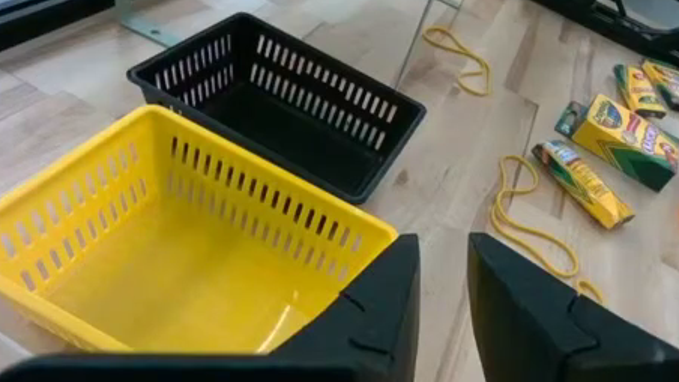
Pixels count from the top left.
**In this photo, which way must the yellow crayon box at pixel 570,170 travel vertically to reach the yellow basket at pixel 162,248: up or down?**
Down.

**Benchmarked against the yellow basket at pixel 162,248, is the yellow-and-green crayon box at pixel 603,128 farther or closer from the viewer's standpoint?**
Farther.

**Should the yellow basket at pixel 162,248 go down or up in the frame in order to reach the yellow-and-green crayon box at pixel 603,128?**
Up.

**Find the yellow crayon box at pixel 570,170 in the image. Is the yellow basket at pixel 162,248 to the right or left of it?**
Left.

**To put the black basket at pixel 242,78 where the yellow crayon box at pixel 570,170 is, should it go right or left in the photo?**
Right.

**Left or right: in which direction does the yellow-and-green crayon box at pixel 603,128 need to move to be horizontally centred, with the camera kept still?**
Left.

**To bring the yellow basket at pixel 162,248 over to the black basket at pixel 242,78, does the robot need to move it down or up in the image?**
Up.

